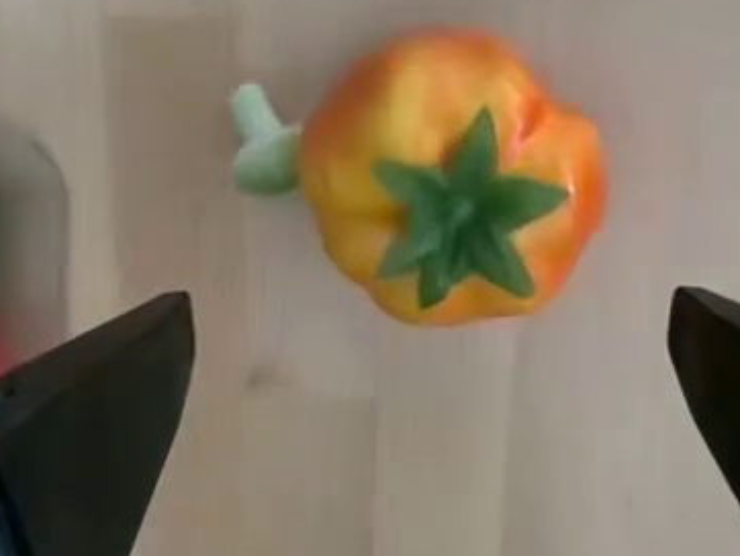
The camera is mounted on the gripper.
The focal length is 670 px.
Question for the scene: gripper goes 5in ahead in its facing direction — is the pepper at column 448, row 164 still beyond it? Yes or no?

no

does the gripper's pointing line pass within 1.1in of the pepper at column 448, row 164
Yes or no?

yes

